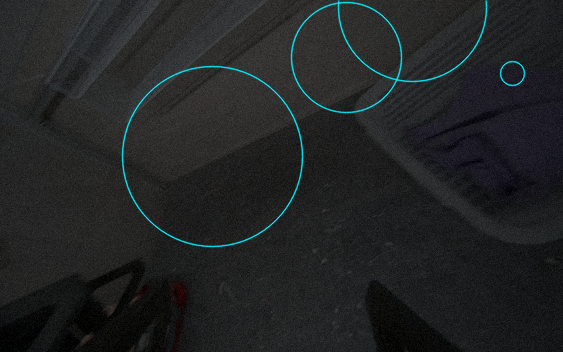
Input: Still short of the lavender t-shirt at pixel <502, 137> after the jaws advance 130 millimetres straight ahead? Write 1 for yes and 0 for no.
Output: 1
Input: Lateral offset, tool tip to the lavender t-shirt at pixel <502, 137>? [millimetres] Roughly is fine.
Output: right: 290
